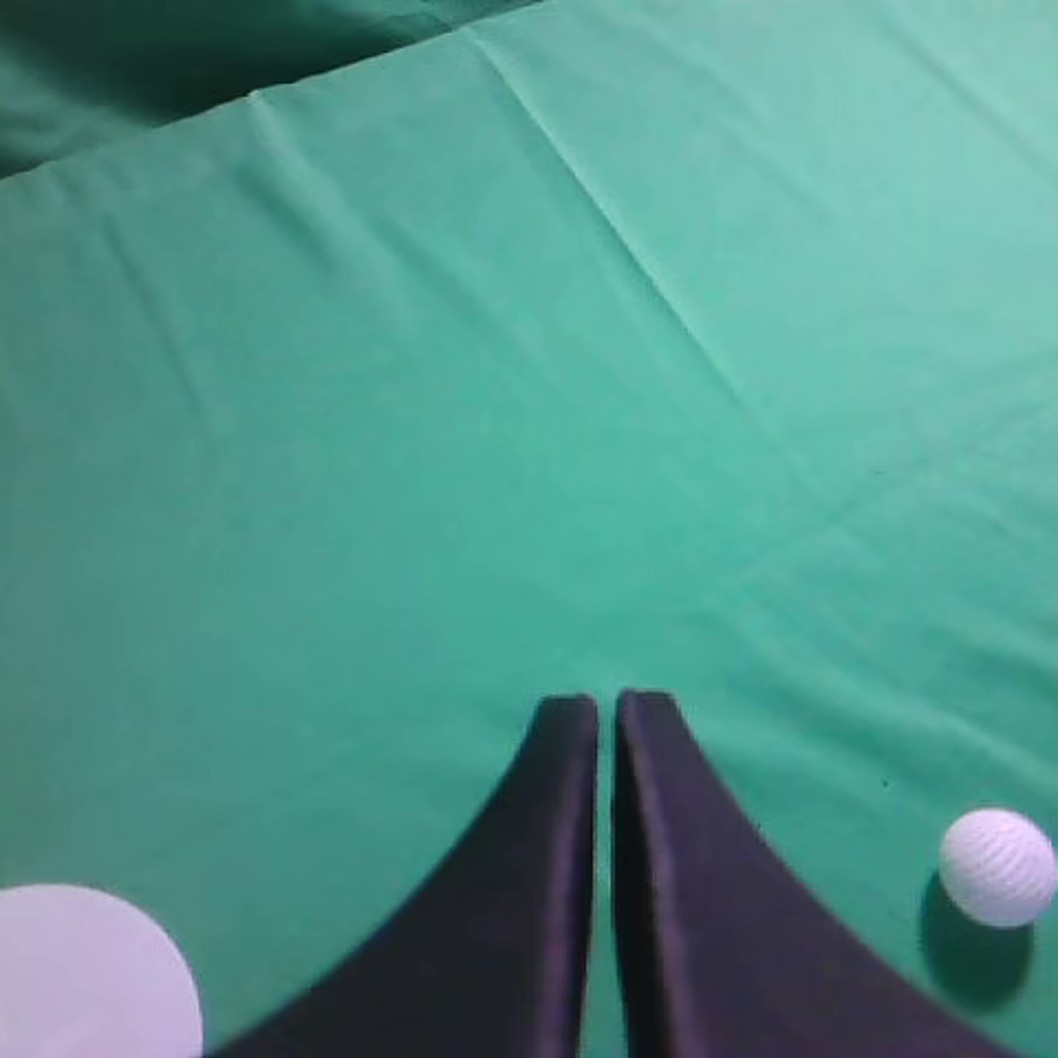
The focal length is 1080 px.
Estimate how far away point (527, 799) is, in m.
0.09
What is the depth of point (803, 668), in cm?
44.5
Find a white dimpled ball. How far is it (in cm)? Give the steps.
Location: (997, 854)
Opposite edges: (999, 810), (999, 926)
Size in the image = 926 - 810 = 116 px
Real size ≈ 3.8 cm
Distance = focal length · real size / size in the image = 1080 · 3.8 / 116 = 35.4 cm
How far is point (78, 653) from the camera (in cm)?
44.0
